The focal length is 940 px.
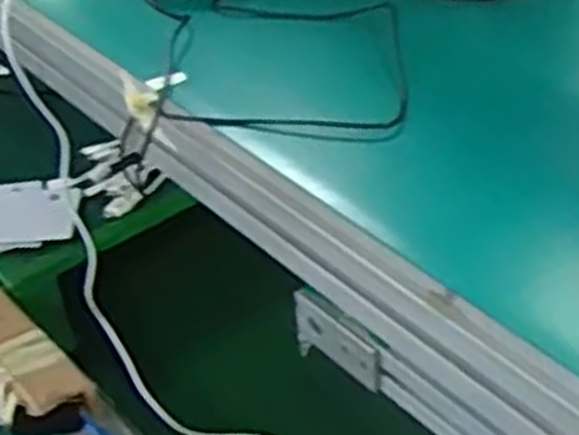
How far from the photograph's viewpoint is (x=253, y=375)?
3.063 ft

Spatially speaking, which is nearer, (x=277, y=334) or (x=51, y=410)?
(x=51, y=410)

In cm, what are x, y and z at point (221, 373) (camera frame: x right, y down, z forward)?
(-6.5, 15.2, 93.8)

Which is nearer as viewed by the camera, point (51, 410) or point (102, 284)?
point (51, 410)

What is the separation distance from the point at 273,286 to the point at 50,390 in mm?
266

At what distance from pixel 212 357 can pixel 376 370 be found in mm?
326

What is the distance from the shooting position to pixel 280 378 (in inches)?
36.69

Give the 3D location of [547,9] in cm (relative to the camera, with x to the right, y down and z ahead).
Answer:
(16.4, -13.3, 58.0)

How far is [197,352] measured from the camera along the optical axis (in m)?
0.948

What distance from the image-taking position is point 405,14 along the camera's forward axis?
539 mm

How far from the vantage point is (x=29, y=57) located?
2.052ft

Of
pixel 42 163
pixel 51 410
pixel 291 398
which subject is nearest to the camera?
pixel 51 410

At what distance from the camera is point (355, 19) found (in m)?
0.547

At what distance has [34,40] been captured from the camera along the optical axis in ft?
1.998

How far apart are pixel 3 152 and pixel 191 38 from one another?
0.637 m

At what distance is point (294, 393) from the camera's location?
3.056 feet

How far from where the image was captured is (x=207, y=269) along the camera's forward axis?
95.9cm

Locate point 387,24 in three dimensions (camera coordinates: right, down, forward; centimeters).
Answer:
(5.6, -11.0, 52.9)

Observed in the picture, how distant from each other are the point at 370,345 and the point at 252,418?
0.332 meters

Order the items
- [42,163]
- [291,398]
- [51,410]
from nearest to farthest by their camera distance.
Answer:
[51,410], [291,398], [42,163]

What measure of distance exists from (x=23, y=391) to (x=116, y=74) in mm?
342

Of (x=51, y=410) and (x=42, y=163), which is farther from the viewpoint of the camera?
(x=42, y=163)

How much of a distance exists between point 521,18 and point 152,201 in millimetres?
464
